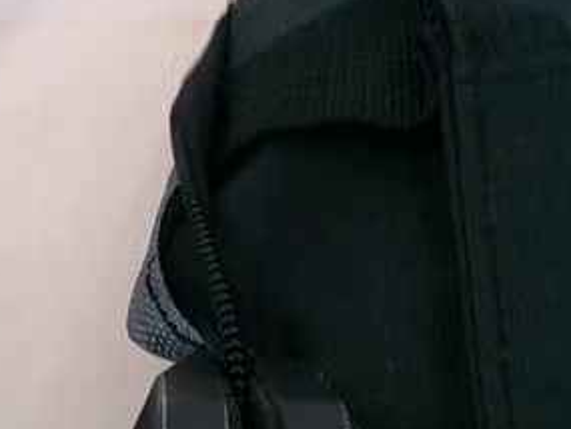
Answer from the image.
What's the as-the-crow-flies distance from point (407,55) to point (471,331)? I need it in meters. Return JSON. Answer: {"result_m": 0.050}
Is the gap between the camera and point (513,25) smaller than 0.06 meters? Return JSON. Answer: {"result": false}
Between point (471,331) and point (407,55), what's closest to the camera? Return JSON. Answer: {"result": "point (471,331)"}
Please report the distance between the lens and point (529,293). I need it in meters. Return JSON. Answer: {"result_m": 0.099}
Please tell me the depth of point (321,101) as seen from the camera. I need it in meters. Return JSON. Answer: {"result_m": 0.129}
